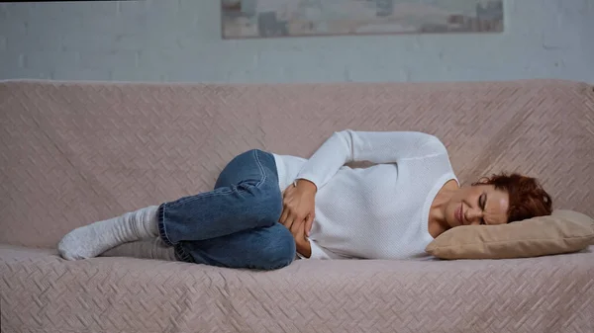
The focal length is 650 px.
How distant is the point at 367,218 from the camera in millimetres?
1665

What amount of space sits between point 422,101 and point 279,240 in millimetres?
737

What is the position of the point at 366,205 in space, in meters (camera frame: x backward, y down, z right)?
(-1.68, 0.10, 0.18)

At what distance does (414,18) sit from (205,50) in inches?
31.5

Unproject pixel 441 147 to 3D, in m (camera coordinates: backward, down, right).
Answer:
(-1.80, -0.05, 0.40)

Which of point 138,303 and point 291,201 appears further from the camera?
point 291,201

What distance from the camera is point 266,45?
246 cm

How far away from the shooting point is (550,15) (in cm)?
242

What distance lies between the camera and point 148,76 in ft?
8.21

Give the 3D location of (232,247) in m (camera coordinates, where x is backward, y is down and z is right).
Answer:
(-1.47, 0.18, -0.15)

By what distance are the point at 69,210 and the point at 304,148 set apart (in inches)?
27.6

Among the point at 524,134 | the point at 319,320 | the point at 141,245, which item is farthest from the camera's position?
the point at 524,134

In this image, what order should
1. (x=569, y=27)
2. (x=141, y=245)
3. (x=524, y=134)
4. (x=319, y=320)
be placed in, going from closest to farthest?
(x=319, y=320), (x=141, y=245), (x=524, y=134), (x=569, y=27)

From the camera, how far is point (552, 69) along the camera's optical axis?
2.43 m

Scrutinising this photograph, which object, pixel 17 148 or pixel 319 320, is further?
pixel 17 148

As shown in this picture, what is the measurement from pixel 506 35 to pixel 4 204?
1.82 metres

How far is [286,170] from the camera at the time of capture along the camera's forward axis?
5.91 ft

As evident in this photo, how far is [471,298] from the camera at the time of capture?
4.44ft

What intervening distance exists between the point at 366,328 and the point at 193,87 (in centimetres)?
97

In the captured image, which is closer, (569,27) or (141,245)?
(141,245)

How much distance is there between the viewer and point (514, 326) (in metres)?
1.35

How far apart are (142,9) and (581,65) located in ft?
5.54

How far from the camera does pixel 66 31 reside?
8.29 ft
